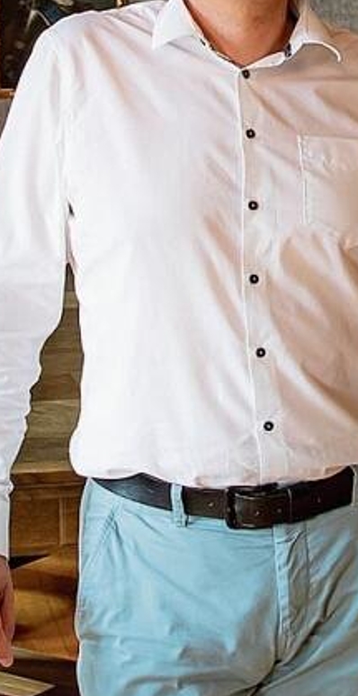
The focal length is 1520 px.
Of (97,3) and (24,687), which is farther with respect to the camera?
(97,3)

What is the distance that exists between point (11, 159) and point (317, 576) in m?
0.59

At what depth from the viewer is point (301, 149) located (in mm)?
1778

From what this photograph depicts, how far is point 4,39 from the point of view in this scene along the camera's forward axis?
806cm

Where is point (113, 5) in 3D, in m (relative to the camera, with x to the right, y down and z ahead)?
(-0.35, -1.85, 8.14)

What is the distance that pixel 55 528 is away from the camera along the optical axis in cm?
253

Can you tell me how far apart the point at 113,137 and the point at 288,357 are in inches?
12.8

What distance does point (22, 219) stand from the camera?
177 centimetres

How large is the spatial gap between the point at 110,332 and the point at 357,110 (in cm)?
41

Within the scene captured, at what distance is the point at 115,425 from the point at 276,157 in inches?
14.2

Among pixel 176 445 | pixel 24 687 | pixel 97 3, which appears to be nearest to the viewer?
pixel 176 445

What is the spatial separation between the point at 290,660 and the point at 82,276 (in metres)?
0.50

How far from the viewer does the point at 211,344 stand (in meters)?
1.72

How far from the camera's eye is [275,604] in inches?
68.0

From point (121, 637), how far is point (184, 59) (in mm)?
673

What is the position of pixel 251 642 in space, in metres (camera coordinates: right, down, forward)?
(0.08, 0.33, 1.73)

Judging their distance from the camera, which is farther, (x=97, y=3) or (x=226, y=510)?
(x=97, y=3)

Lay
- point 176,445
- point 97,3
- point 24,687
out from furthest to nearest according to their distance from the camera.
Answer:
point 97,3 > point 24,687 > point 176,445

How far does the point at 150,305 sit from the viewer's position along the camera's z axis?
1719 mm

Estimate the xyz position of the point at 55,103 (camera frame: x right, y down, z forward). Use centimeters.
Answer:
(-15, -29, 179)

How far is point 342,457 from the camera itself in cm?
176

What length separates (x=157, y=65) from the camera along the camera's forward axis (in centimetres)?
180

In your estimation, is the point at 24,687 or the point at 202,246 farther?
the point at 24,687
